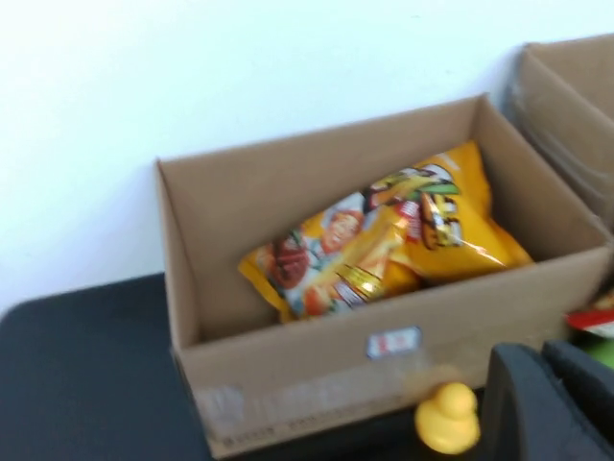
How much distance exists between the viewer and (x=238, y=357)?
371mm

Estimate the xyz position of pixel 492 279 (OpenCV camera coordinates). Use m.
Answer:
(0.129, 0.028, 0.397)

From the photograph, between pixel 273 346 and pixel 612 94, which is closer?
pixel 273 346

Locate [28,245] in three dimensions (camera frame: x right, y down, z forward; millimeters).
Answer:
(-262, 7, 557)

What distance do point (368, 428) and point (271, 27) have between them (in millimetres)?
339

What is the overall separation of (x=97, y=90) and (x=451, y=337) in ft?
1.109

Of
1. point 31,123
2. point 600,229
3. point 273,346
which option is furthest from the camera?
point 31,123

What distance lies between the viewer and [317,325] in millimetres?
375

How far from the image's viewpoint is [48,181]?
1.694 feet

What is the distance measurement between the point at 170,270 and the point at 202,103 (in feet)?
0.524

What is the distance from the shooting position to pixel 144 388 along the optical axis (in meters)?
0.522

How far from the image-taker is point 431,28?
50.8cm

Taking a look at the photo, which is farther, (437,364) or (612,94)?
(612,94)

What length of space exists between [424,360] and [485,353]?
0.056 metres

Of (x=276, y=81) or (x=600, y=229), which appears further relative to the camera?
(x=276, y=81)

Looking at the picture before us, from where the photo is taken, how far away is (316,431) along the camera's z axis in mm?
476

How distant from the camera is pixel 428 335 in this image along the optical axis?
418 millimetres

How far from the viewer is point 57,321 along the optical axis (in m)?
0.584

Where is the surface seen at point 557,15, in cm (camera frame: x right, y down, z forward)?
(23.2, -20.3, 53.2)

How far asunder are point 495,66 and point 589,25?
9.5cm

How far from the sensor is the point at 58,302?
0.604 m

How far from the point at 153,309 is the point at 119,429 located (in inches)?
5.19

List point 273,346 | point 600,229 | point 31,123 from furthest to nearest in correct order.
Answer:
point 31,123 → point 600,229 → point 273,346
